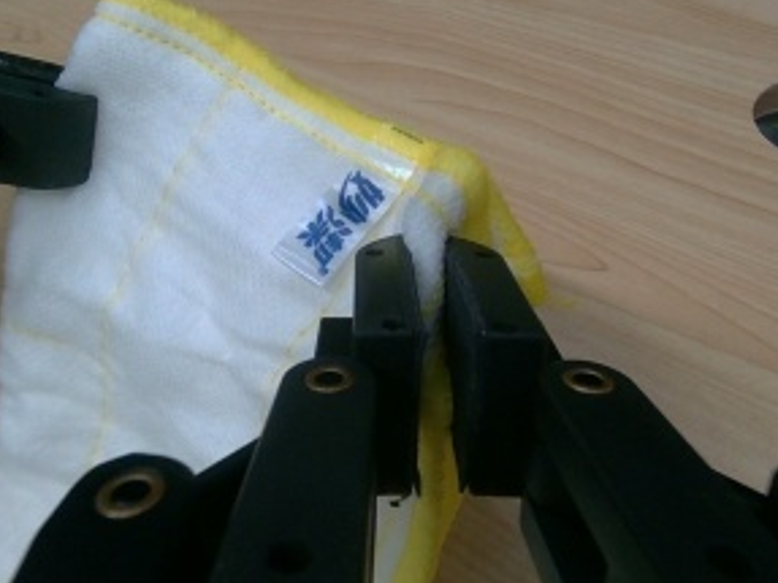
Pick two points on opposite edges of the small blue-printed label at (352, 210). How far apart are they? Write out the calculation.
Actual size ≈ 2.1 cm
Edges: (296, 267), (384, 179)
Size in pixels = √((384 − 296)² + (267 − 179)²) = 124 px
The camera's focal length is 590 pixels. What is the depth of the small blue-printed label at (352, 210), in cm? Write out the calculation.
Depth = focal length × actual size ÷ size in pixels = 590 × 2.1 ÷ 124 = 10.0 cm
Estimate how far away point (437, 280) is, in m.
0.10
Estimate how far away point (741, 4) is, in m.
0.27
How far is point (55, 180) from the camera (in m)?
0.13
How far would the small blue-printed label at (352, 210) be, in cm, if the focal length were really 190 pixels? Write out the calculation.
Depth = focal length × actual size ÷ size in pixels = 190 × 2.1 ÷ 124 = 3.2 cm
